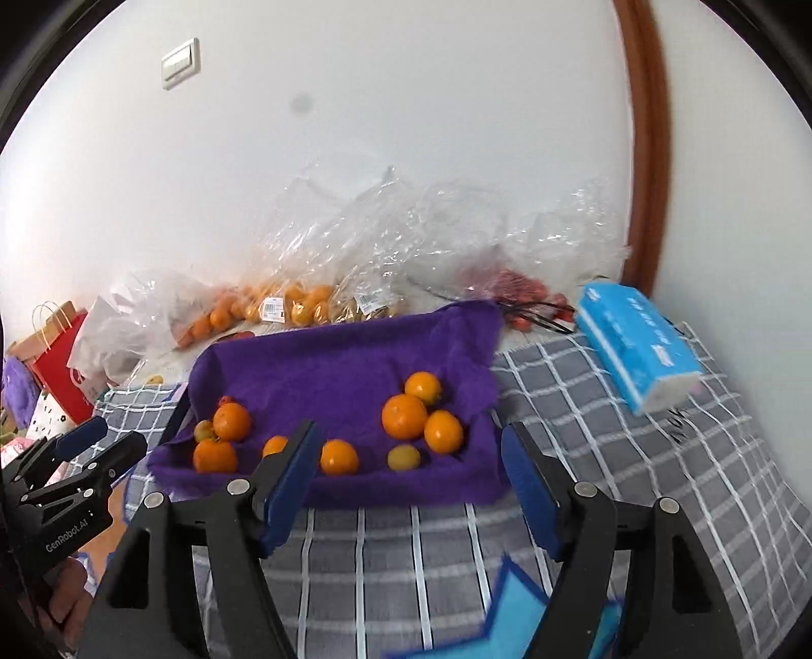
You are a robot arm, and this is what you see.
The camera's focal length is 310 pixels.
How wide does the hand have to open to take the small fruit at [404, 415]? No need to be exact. 4 centimeters
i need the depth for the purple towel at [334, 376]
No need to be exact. 35 centimeters
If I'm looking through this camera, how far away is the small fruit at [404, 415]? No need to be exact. 26 centimeters
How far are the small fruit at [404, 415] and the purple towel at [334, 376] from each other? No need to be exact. 12 centimeters
